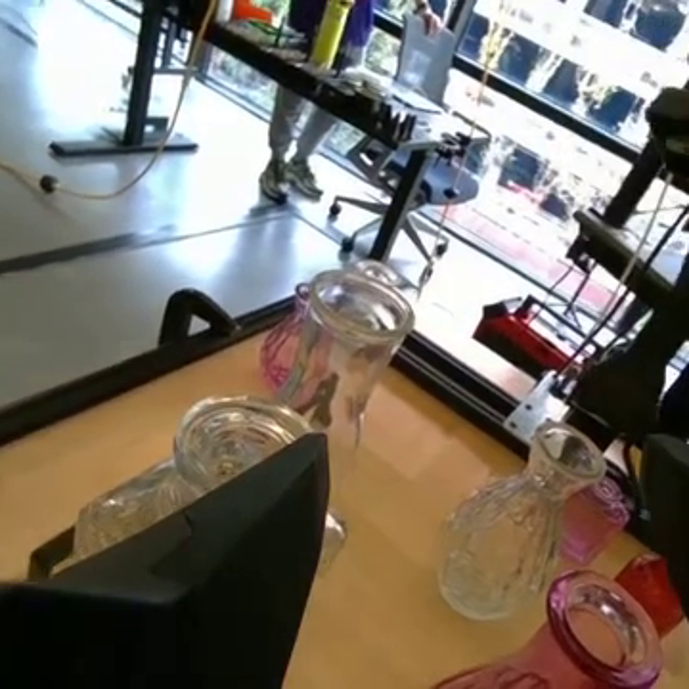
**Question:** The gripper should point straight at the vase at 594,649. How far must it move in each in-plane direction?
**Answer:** right: 1.4 inches, down: 3.1 inches

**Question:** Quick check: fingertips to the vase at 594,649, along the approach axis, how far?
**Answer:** ~1.3 inches

